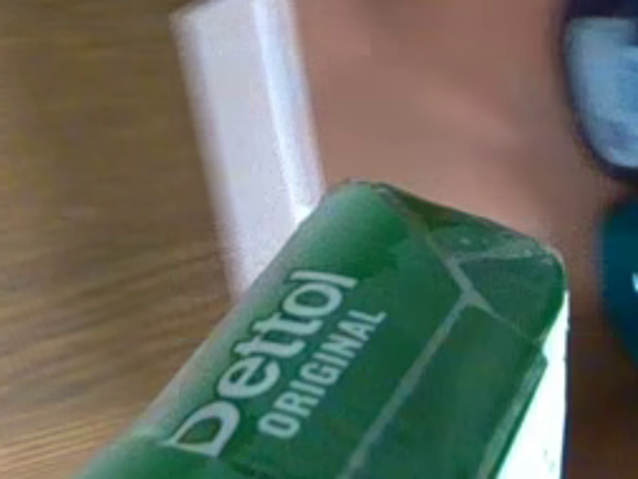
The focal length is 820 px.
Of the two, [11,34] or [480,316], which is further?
[11,34]

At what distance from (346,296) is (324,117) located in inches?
8.16

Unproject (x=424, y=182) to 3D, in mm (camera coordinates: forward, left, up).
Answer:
(305, -40, 21)

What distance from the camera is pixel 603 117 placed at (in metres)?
0.302

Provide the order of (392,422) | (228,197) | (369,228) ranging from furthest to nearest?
(228,197) → (369,228) → (392,422)

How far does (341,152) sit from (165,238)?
0.069 m

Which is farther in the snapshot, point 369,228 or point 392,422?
point 369,228

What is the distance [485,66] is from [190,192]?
12.1cm

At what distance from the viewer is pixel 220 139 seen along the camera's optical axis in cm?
26.9

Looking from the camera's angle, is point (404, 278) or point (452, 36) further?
point (452, 36)

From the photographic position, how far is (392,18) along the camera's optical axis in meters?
0.291

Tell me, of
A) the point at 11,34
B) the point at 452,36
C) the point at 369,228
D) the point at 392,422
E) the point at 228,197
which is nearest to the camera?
the point at 392,422

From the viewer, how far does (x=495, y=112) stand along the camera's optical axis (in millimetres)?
311

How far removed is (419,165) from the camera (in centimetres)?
30.3

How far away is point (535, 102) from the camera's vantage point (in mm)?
317

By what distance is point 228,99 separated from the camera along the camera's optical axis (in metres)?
0.243

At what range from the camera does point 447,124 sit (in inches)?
12.01

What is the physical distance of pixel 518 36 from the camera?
0.310 m

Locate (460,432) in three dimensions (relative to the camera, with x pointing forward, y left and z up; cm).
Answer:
(7.4, -1.3, -1.7)

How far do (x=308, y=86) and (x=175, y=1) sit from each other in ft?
0.175

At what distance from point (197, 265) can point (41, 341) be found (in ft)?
0.183

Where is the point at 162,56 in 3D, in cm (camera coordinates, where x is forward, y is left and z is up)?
(26.8, 5.2, 6.1)

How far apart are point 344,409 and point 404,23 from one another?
0.789 feet
